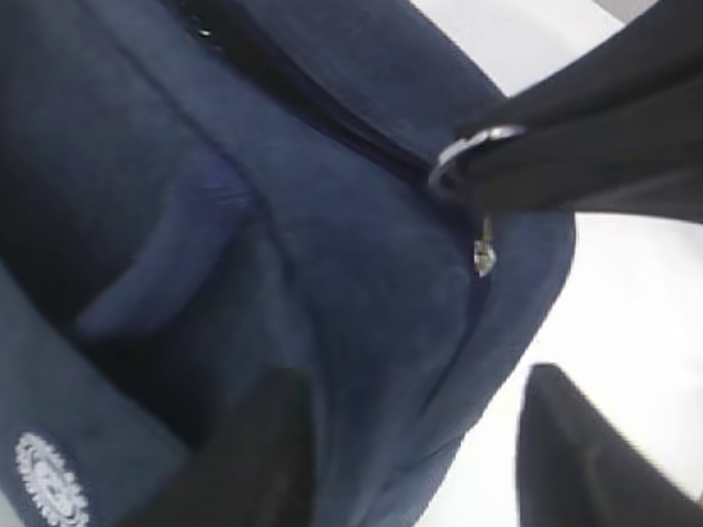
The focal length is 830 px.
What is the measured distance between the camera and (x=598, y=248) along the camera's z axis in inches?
21.18

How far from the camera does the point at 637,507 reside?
8.1 centimetres

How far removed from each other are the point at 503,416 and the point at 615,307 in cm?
13.1

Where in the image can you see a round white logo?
(51,483)

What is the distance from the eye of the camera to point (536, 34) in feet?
2.203

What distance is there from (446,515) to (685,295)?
261mm

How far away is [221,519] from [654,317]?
0.483 m

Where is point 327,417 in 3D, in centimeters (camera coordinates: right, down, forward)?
(-0.5, 3.2, 17.7)

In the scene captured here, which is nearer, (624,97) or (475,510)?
(624,97)

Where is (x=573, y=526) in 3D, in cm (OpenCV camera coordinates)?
(2.3, 2.8, 8.9)

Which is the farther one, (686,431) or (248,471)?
(686,431)

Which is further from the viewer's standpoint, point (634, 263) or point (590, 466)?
point (634, 263)

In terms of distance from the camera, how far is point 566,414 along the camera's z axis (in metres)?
0.099

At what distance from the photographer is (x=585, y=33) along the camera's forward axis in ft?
2.317

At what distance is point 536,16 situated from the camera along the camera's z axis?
0.690m

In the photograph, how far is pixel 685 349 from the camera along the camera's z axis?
516 mm

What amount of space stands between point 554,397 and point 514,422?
13.02 inches

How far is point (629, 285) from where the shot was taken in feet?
1.728
